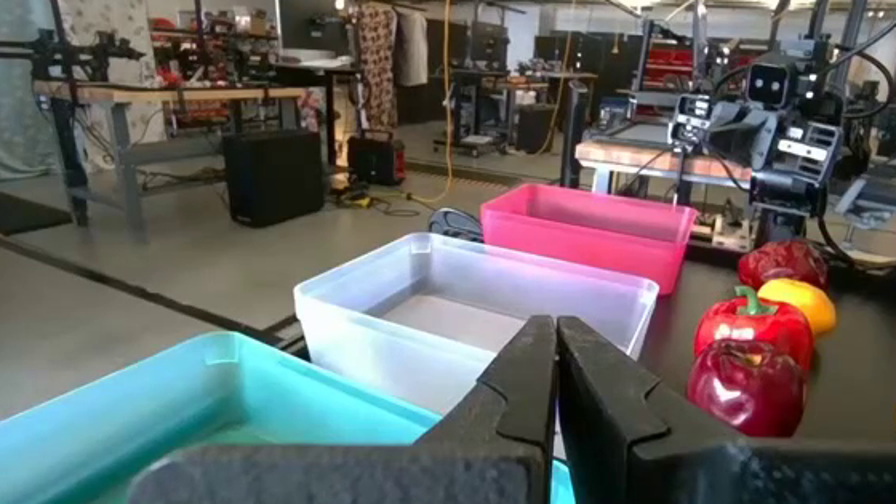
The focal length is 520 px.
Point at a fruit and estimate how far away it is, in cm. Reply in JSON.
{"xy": [744, 384], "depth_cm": 34.5}
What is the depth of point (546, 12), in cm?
547.4
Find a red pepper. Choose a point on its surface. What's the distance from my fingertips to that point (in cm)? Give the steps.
Where the fingertips would meet: at (560, 343), depth: about 11.0 cm
Red pepper: at (741, 319), depth: about 37.9 cm
Ahead = object depth - fingertip depth = 37.9 - 11.0 = 26.9 cm
Right of the fingertips: about 15.8 cm
Down from the fingertips: about 3.0 cm
Distance = sqrt(ahead^2 + right^2 + down^2) = sqrt(26.9^2 + 15.8^2 + 3.0^2) = 31.3 cm
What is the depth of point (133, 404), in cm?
28.4
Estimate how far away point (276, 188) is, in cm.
343.3
